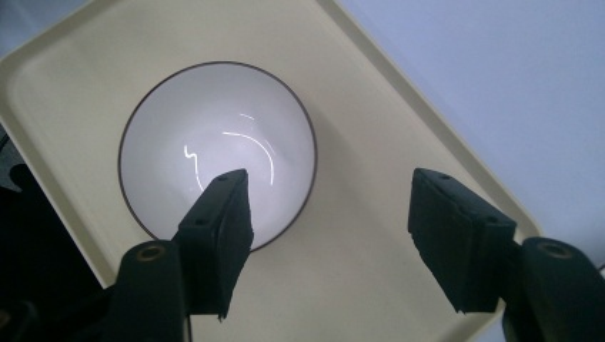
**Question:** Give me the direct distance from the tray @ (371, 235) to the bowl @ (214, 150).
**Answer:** 0.132 m

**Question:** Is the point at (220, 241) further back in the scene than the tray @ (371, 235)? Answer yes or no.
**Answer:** no

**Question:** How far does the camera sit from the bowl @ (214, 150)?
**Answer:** 0.231 m

